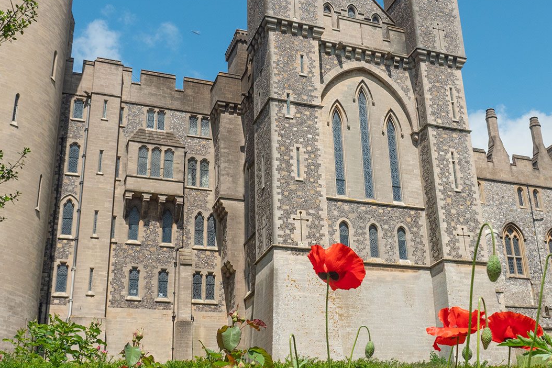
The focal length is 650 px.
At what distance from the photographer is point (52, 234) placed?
25006 mm

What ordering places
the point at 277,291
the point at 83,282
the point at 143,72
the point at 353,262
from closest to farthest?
the point at 353,262 < the point at 277,291 < the point at 83,282 < the point at 143,72

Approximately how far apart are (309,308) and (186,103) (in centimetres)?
1231

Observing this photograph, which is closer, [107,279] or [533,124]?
[107,279]

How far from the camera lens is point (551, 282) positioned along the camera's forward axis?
2950cm

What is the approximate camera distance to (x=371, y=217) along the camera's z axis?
22.9 m

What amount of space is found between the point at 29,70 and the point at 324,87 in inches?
399

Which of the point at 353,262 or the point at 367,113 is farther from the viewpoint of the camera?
the point at 367,113

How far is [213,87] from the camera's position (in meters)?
29.3

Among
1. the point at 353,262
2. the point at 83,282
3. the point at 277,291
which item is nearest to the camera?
the point at 353,262

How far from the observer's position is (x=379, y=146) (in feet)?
79.8

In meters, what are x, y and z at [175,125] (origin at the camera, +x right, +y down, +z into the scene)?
(-4.22, -2.50, 28.44)

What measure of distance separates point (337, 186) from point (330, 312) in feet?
14.5

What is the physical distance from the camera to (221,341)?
3041 mm

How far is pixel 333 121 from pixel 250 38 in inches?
195

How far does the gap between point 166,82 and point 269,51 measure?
740 cm

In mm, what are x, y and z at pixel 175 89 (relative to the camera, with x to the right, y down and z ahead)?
(-4339, -4141, 29126)

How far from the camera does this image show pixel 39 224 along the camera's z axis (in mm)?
22483

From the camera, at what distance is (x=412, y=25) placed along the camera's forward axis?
25962 millimetres

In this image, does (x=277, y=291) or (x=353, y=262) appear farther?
(x=277, y=291)

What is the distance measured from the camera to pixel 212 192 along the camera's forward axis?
27.4m

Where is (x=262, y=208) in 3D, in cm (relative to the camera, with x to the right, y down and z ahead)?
(-42, 81, 2265)

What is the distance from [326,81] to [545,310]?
11703 mm
